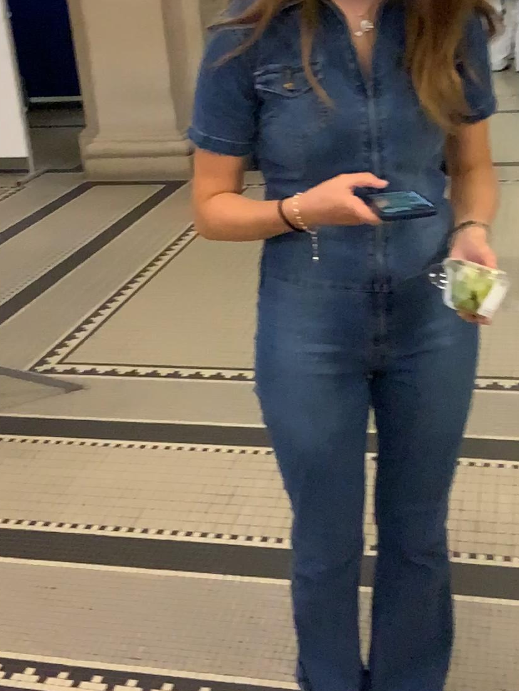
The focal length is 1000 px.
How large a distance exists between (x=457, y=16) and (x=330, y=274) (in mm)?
405

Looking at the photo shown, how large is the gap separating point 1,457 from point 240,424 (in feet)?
2.40

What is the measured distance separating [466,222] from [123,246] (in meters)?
3.56

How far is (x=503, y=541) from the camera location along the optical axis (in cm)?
246

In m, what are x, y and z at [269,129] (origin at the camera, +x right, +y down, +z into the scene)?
(0.01, -0.31, 1.43)

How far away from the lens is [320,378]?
1518 mm

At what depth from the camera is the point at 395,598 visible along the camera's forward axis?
1821mm

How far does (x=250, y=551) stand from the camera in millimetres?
2502

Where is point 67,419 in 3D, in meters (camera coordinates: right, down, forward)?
(-0.62, 0.24, 3.29)

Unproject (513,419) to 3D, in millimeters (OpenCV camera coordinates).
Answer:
(768, 225, 3019)

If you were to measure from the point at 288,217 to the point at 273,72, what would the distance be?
21cm

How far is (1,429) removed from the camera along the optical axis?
3.25 m

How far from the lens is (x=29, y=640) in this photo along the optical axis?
7.57ft

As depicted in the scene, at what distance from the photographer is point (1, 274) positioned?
182 inches

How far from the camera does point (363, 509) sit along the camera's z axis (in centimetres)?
178

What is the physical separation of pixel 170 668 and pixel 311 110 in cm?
130

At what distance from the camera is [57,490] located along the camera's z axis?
2.89 meters
